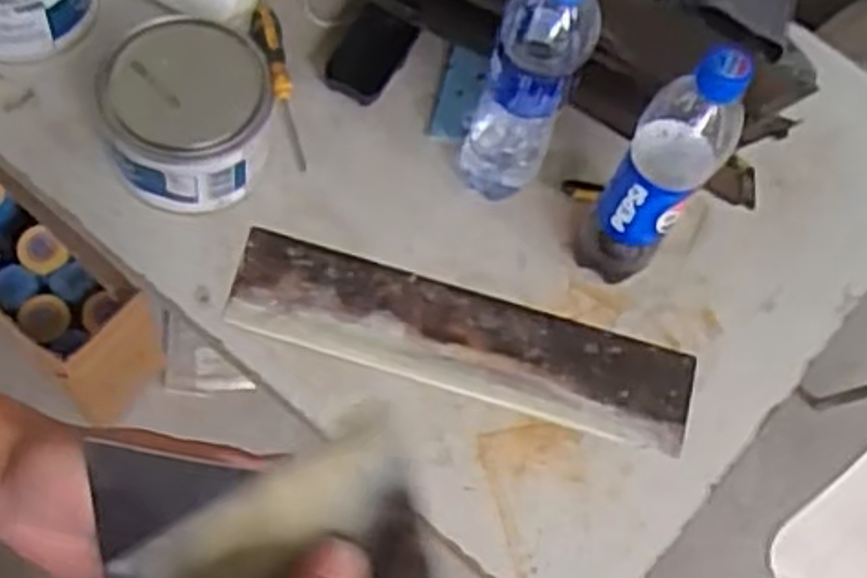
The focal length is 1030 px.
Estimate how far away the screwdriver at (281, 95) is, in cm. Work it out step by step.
Edges: (258, 5), (305, 170)
Real span across the view ≈ 14.4 cm
Span in the image = √((305 - 258)² + (170 - 5)²) = 172 px
Depth = focal length · real span / span in the image = 1030 · 14.4 / 172 = 86.2 cm
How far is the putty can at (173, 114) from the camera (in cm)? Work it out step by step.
Edges: (181, 15), (181, 214)
Real span across the view ≈ 15.7 cm
Span in the image = 214 - 15 = 199 px
Depth = focal length · real span / span in the image = 1030 · 15.7 / 199 = 81.3 cm
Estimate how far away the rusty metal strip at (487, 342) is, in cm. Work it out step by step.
Edges: (236, 274), (689, 410)
Real span across the view ≈ 37.1 cm
Span in the image = √((689 - 236)² + (410 - 274)²) = 473 px
Depth = focal length · real span / span in the image = 1030 · 37.1 / 473 = 80.8 cm
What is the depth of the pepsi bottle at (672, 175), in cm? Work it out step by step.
Edges: (747, 53), (586, 268)
Real span across the view ≈ 18.8 cm
Span in the image = √((747 - 586)² + (268 - 53)²) = 269 px
Depth = focal length · real span / span in the image = 1030 · 18.8 / 269 = 72.0 cm
